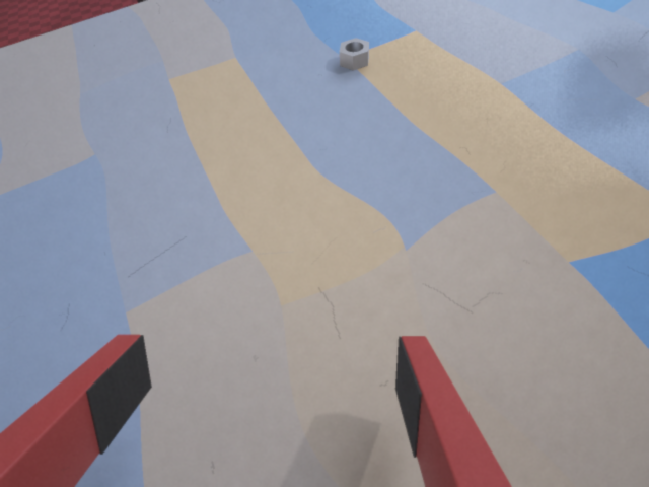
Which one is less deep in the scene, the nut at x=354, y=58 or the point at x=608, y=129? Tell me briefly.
The point at x=608, y=129, I think.
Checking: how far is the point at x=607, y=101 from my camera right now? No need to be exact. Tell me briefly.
Maybe 197 millimetres.
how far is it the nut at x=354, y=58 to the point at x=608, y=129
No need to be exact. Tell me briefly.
Approximately 152 millimetres.
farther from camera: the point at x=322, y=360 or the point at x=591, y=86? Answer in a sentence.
The point at x=591, y=86 is the farther one.
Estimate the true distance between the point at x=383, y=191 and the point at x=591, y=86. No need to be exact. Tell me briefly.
About 145 millimetres.
